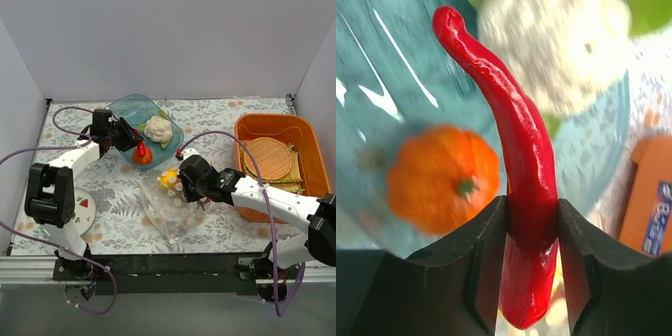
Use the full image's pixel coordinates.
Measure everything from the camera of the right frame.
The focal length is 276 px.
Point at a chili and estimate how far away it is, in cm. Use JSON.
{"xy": [526, 160], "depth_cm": 12.9}
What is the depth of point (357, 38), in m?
0.167
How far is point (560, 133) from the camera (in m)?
0.331
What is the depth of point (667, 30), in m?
0.478
